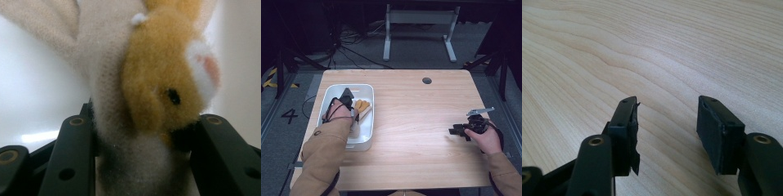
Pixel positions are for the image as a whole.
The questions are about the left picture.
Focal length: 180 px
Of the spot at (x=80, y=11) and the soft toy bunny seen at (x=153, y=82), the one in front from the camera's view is the soft toy bunny seen at (x=153, y=82).
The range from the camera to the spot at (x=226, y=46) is 14.2 centimetres.
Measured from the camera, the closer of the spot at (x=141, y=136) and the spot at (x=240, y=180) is the spot at (x=240, y=180).
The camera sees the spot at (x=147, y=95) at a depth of 6.8 centimetres.
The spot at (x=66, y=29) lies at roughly 9.6 centimetres from the camera.
